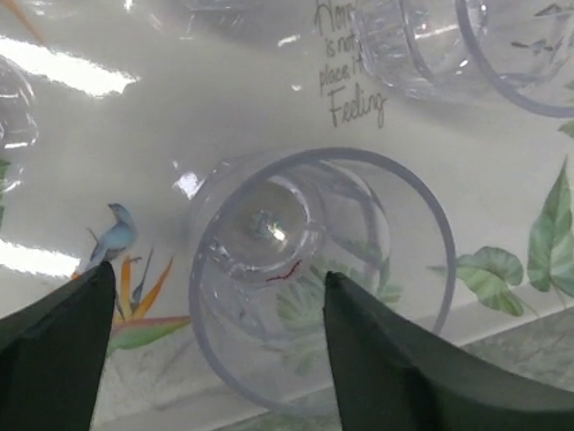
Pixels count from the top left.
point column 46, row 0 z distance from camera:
20 cm.
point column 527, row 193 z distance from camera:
28 cm.
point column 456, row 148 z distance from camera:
27 cm.
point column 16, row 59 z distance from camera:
20 cm.
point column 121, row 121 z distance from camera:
22 cm.
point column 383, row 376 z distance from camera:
9 cm.
